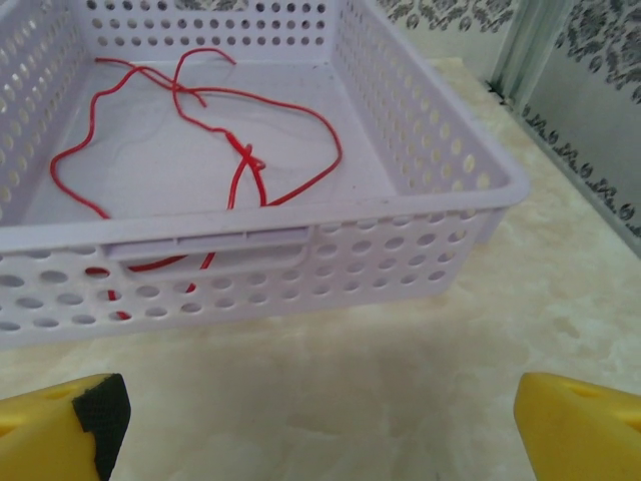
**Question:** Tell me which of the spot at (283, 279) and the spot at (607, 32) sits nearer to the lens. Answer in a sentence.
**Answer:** Weighing the spot at (283, 279) against the spot at (607, 32) for camera distance, the nearer is the spot at (283, 279).

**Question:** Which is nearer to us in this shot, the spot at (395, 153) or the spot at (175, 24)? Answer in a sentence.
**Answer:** Comparing how far the spot at (395, 153) and the spot at (175, 24) are from the camera, the nearer is the spot at (395, 153).

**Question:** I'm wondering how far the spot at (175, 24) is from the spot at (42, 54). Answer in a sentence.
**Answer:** In the real scene, the spot at (42, 54) and the spot at (175, 24) are separated by 12.9 cm, point to point.

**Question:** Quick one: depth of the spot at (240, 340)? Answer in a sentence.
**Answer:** The spot at (240, 340) has a depth from the camera of 19.1 cm.

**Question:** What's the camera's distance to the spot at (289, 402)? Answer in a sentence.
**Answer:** From the viewpoint of this photo, the spot at (289, 402) is 17.2 cm away.

